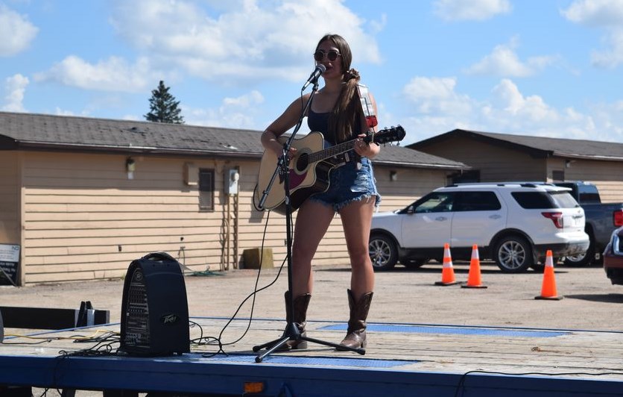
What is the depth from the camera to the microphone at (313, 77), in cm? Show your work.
Edges: (321, 64), (303, 91)
Real span across the line of sight ≈ 18.2 cm
Span in the image = √((321 - 303)² + (91 - 64)²) = 32 px
Focal length ≈ 990 px
Depth = focal length · real span / span in the image = 990 · 18.2 / 32 = 563.1 cm
